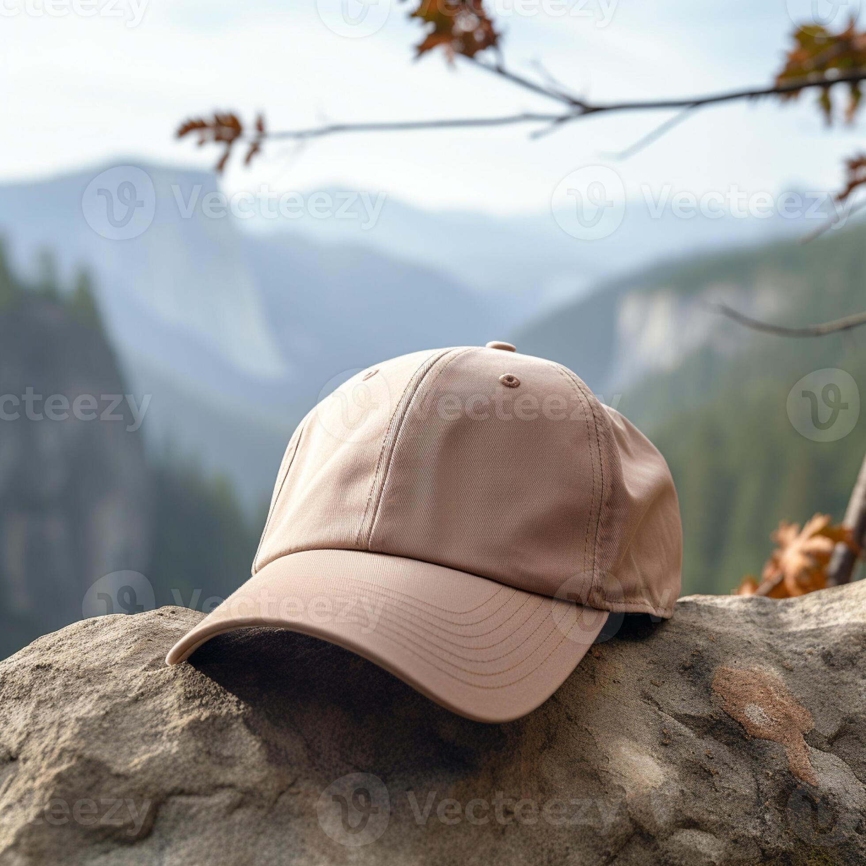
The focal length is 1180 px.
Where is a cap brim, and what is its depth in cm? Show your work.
Location: (418, 626)
Endpoints: (231, 595), (584, 654)
Apparent size = √((584 − 231)² + (654 − 595)²) = 358 px
Actual size ≈ 14.0 cm
Depth = focal length × actual size / apparent size = 1180 × 14.0 / 358 = 46.1 cm
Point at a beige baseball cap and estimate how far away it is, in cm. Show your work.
Location: (461, 529)
Endpoints: (173, 647), (675, 501)
Apparent size = √((675 − 173)² + (647 − 501)²) = 523 px
Actual size ≈ 22.6 cm
Depth = focal length × actual size / apparent size = 1180 × 22.6 / 523 = 51.0 cm
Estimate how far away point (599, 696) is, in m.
0.518
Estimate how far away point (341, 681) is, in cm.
48.6
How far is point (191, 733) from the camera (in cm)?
45.9
